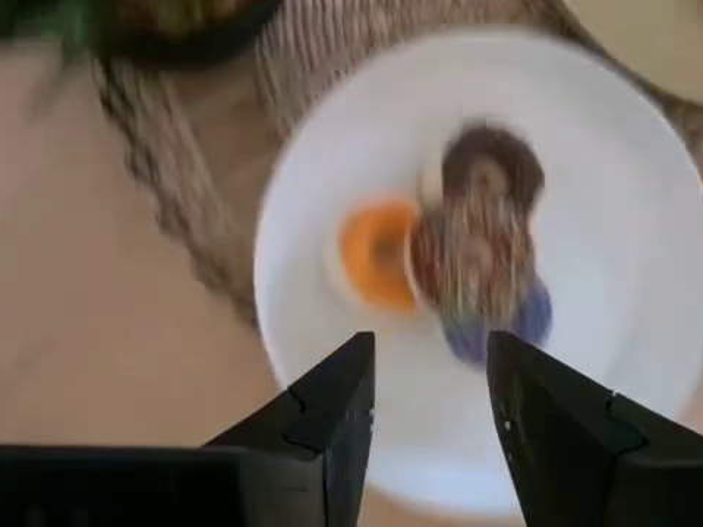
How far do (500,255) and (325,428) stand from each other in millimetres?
122

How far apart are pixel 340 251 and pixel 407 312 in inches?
1.59

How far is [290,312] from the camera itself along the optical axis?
0.183 m

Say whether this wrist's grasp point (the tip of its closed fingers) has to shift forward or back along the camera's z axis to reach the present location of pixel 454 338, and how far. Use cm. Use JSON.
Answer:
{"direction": "forward", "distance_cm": 6.7}

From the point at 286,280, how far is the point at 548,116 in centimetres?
13.8

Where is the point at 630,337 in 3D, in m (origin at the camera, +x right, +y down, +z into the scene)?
(0.128, 0.034, 0.209)

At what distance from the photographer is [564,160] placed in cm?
21.4

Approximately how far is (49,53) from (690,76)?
11.35 inches

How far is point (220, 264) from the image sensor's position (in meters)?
0.207

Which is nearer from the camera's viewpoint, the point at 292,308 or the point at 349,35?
the point at 292,308

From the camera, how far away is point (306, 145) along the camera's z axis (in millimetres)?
188

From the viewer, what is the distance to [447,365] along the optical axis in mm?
204

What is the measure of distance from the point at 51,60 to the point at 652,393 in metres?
0.295

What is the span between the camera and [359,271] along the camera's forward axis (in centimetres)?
17.6

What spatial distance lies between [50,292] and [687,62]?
308 millimetres

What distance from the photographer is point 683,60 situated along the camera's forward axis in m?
0.219

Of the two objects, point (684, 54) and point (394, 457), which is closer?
point (394, 457)

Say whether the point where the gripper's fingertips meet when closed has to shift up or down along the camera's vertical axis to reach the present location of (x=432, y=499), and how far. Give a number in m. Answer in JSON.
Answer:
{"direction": "down", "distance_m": 0.074}

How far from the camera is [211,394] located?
0.208 meters

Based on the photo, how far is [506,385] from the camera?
0.280 feet

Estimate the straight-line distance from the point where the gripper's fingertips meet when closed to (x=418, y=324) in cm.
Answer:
9.1

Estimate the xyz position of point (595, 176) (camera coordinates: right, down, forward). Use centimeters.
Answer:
(11.2, -4.0, 21.3)

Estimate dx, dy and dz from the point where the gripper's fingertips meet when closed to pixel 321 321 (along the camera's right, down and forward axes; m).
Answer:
(-0.027, 0.002, 0.078)

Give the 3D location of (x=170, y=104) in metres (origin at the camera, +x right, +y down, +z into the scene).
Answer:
(-0.076, -0.067, 0.205)

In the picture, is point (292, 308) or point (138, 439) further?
point (138, 439)
